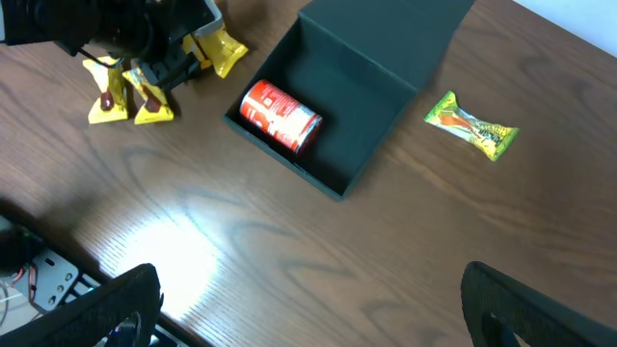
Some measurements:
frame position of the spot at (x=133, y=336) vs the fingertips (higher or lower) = Lower.
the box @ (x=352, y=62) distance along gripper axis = 40.6 cm.
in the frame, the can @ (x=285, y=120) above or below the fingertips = Above.
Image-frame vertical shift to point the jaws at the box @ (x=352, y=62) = Up.
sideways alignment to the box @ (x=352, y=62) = 6.5 cm right.
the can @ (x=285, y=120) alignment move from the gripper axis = 2.9 cm left, 4.1 cm down.
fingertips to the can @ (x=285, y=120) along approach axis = 34.4 cm.
